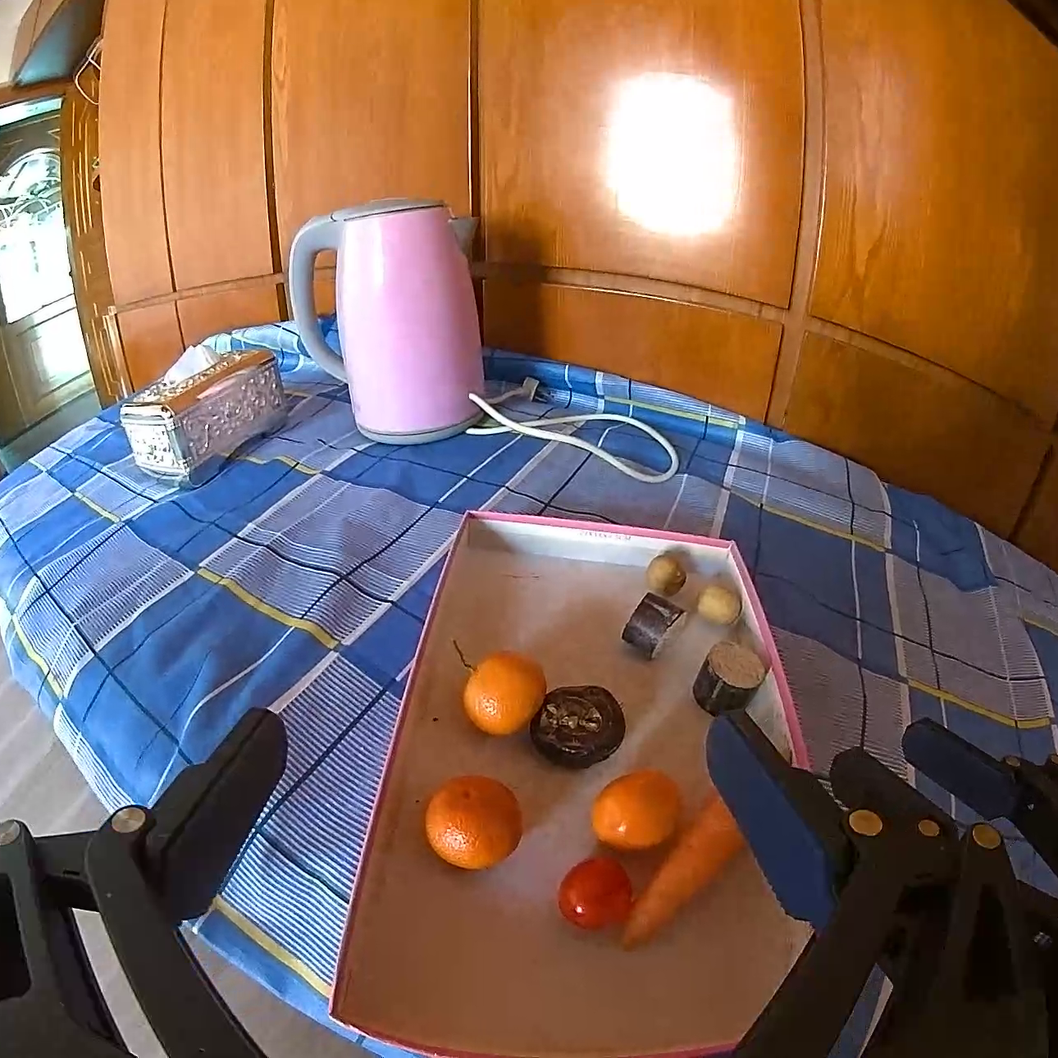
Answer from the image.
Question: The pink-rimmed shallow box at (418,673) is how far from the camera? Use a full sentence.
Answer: In camera coordinates, the pink-rimmed shallow box at (418,673) has a depth of 23.4 centimeters.

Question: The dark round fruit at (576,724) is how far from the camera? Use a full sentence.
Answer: In camera coordinates, the dark round fruit at (576,724) has a depth of 21.6 centimeters.

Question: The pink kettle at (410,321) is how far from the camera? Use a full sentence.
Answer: In camera coordinates, the pink kettle at (410,321) has a depth of 42.0 centimeters.

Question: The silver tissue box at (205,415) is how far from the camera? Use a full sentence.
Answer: In camera coordinates, the silver tissue box at (205,415) has a depth of 43.4 centimeters.

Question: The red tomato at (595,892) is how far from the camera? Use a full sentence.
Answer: In camera coordinates, the red tomato at (595,892) has a depth of 15.4 centimeters.

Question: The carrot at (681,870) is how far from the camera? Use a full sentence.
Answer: In camera coordinates, the carrot at (681,870) has a depth of 15.8 centimeters.

